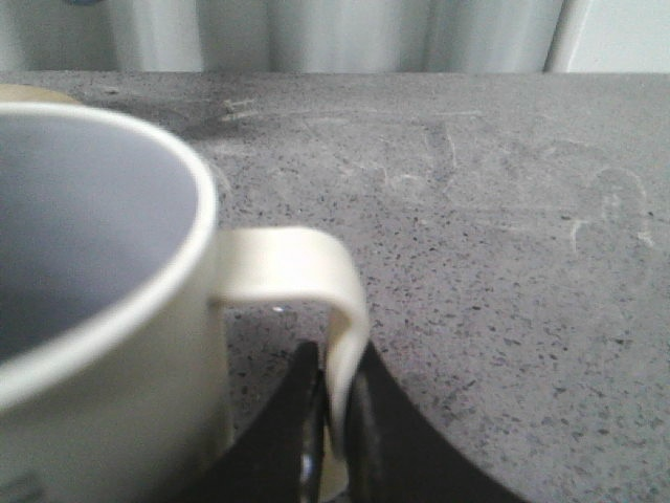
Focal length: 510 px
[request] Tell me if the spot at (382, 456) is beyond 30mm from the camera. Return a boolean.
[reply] true
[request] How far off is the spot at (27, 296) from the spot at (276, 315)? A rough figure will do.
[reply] about 90mm
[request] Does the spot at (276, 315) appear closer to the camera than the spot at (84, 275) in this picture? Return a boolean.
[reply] false
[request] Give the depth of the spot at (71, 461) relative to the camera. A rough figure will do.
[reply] about 66mm
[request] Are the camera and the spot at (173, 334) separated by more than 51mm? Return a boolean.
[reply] true
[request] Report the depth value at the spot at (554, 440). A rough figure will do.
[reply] about 156mm
